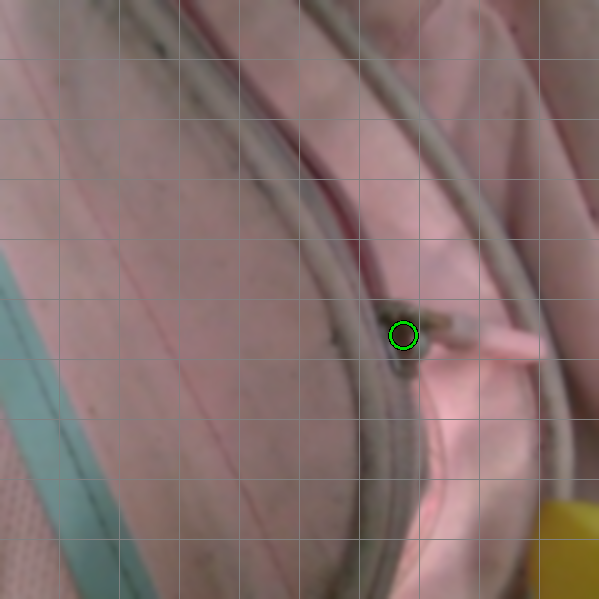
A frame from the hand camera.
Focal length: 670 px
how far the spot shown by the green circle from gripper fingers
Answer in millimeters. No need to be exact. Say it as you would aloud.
Thirty-seven millimetres.
